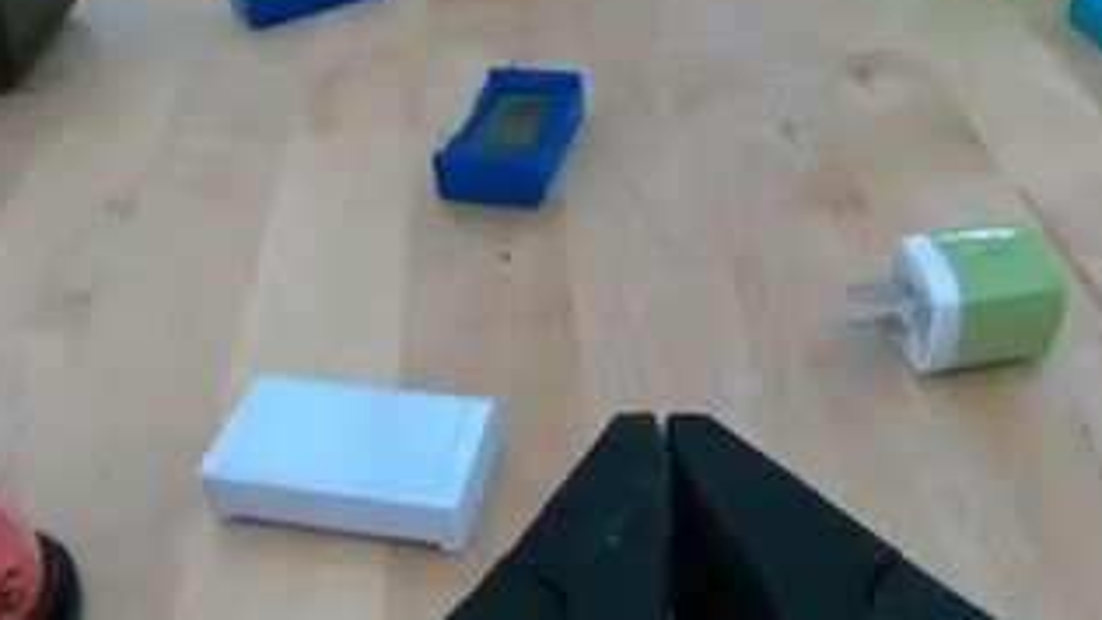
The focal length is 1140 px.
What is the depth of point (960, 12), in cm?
44.5
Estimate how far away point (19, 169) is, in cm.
39.9
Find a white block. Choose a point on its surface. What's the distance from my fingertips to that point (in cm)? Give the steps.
Where the fingertips would meet: pixel (652, 452), depth ≈ 11.0 cm
White block: pixel (341, 457), depth ≈ 25.4 cm
Ahead = object depth − fingertip depth = 25.4 − 11.0 = 14.4 cm
Right of the fingertips ≈ -5.6 cm
Down from the fingertips ≈ 2.6 cm
Straight-line distance = √(ahead² + right² + down²) = √(14.4² + (-5.6)² + 2.6²) = 15.7 cm
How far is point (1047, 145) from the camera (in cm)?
36.3
